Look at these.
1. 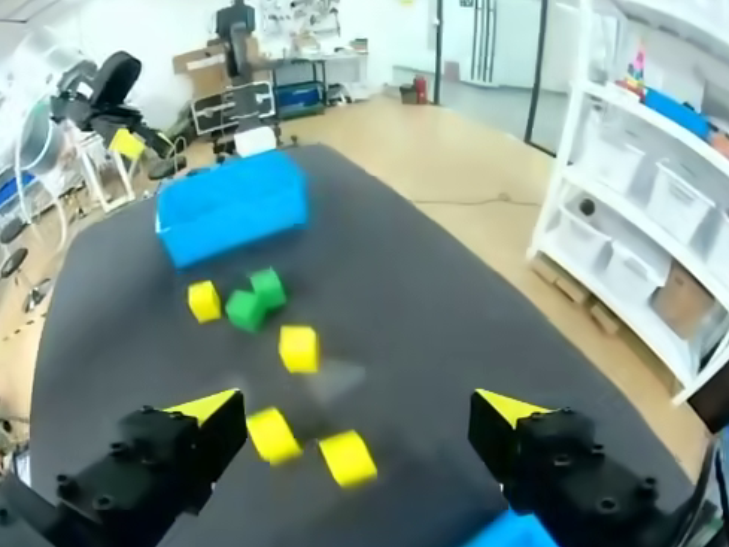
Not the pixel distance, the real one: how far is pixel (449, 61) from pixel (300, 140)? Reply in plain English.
The straight-line distance between pixel (449, 61) and pixel (300, 140) is 2.16 m.
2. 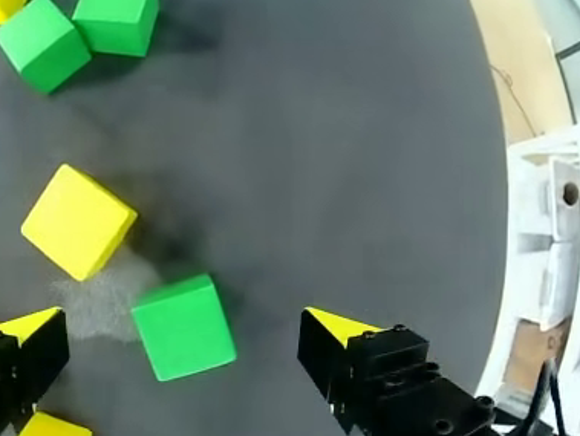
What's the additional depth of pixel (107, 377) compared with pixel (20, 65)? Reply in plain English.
Taking pixel (20, 65) as the reference, pixel (107, 377) is farther away by 0.03 m.
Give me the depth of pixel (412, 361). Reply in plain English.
The camera is separated from pixel (412, 361) by 0.08 m.
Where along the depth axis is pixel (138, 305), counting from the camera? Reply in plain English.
The camera depth at pixel (138, 305) is 0.09 m.
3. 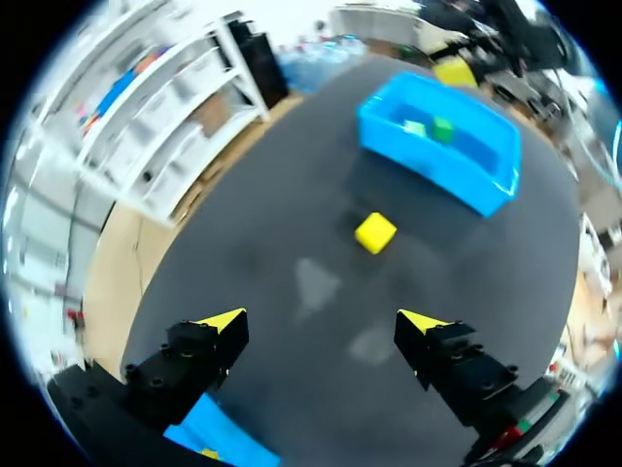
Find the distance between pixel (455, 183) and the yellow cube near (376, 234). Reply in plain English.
As the crow flies, pixel (455, 183) to the yellow cube near (376, 234) is 0.13 m.
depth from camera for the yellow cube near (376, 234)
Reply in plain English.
From the viewpoint of this photo, the yellow cube near (376, 234) is 0.22 m away.
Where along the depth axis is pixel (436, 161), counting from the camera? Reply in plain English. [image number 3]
The distance from the camera to pixel (436, 161) is 0.21 m.
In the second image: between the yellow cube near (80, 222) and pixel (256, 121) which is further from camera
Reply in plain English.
Between the yellow cube near (80, 222) and pixel (256, 121), the more distant from the lens is pixel (256, 121).
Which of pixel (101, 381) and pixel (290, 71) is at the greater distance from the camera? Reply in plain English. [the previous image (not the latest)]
Comparing how far pixel (101, 381) and pixel (290, 71) are from the camera, the farther is pixel (290, 71).
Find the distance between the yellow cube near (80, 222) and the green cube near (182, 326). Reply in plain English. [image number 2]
The green cube near (182, 326) lies at a distance from the yellow cube near (80, 222) of about 0.05 m.
